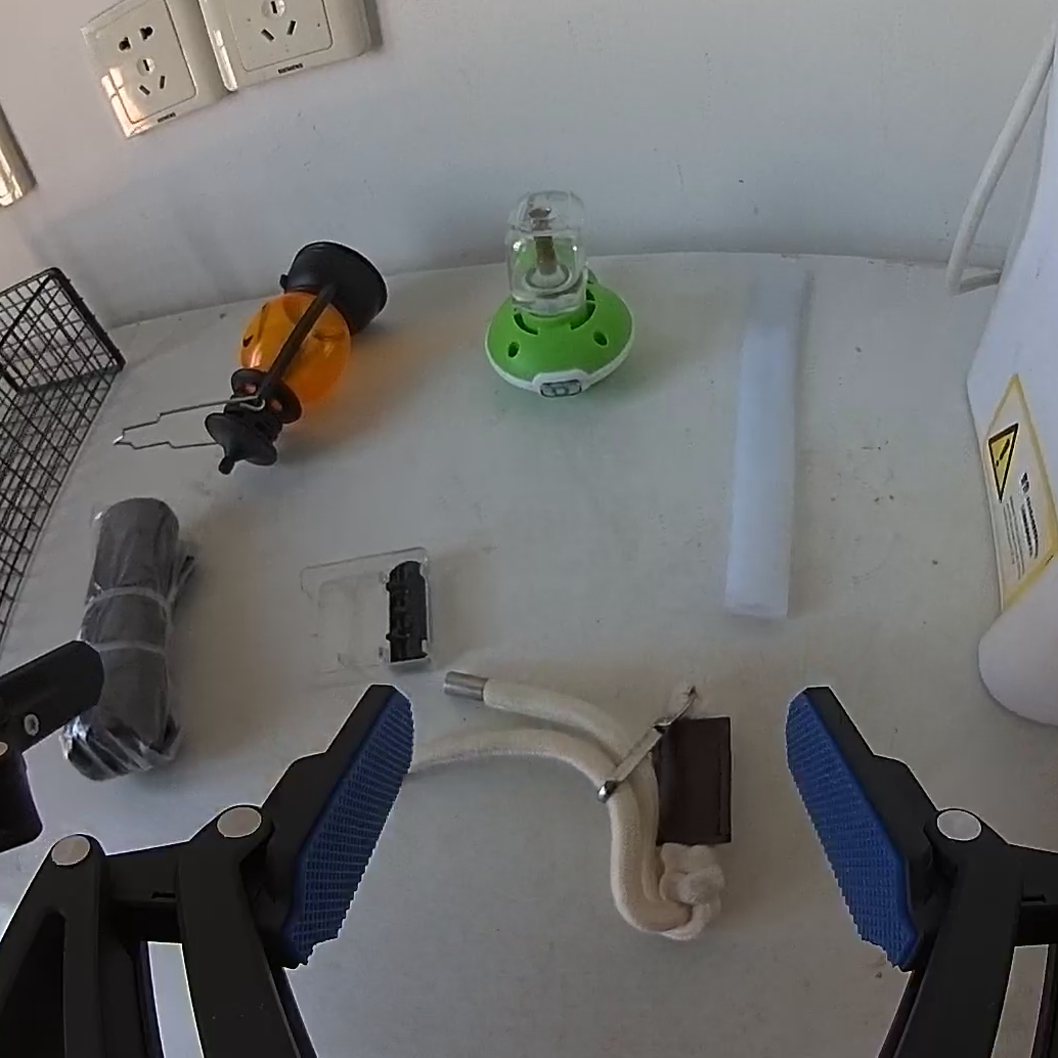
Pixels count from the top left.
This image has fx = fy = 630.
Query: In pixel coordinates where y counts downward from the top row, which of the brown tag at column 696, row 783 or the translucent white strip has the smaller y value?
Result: The translucent white strip
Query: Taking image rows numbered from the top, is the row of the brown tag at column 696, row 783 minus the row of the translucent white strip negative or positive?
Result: Positive
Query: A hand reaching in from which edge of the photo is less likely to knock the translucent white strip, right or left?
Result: Left
